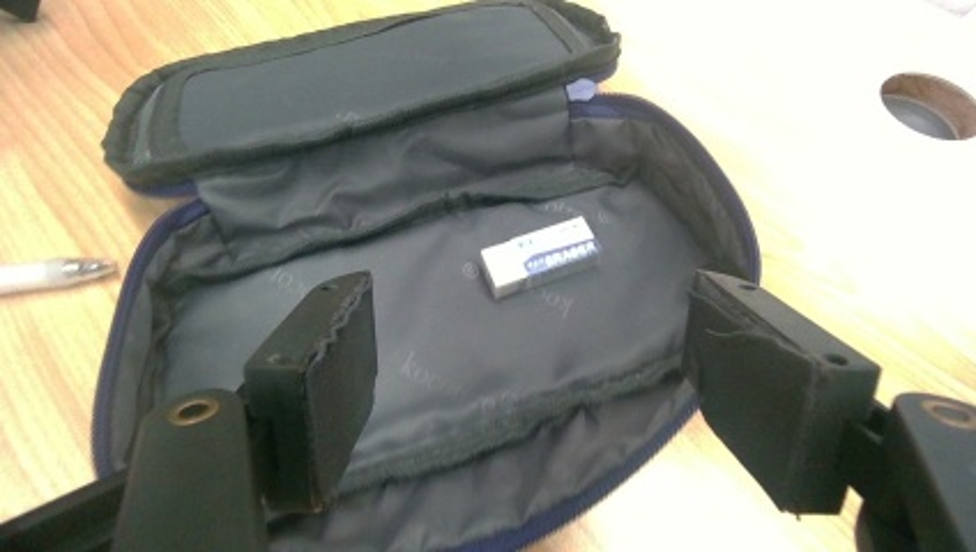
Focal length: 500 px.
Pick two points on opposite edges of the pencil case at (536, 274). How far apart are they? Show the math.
Actual size ≈ 19.8 cm
Opposite edges: (127, 274), (758, 274)
Apparent size = 758 - 127 = 631 px
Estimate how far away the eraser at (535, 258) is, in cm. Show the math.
Actual size ≈ 4.4 cm
Opposite edges: (486, 276), (594, 237)
Apparent size = sqrt((594 - 486)^2 + (276 - 237)^2) = 115 px
Distance from the camera = focal length * actual size / apparent size = 500 * 4.4 / 115 = 19.1 cm
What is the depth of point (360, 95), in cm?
21.2
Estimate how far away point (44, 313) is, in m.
0.193
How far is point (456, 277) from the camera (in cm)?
19.4
